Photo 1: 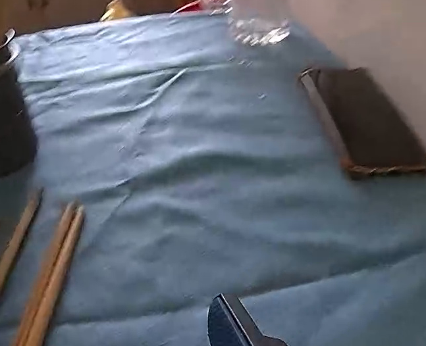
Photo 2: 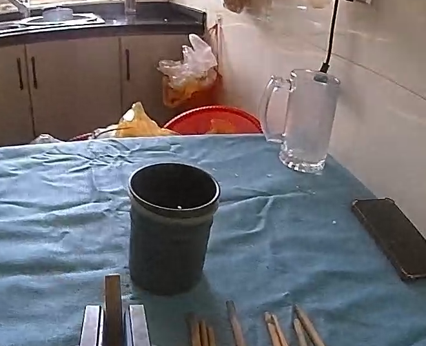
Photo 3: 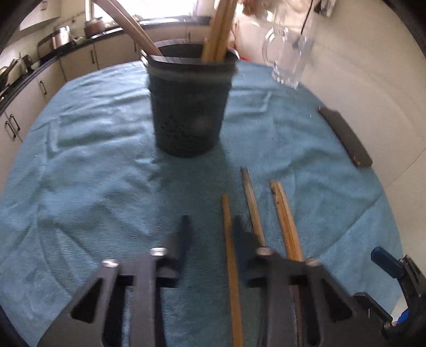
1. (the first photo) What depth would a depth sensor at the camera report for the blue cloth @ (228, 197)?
The camera depth at the blue cloth @ (228, 197) is 0.272 metres.
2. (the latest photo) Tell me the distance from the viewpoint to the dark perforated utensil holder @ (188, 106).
Relative to the camera, the dark perforated utensil holder @ (188, 106) sits at a depth of 0.118 metres.
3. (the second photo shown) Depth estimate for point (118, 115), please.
Point (118, 115) lies at roughly 1.598 metres from the camera.
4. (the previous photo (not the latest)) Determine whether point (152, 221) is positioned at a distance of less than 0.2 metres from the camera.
no
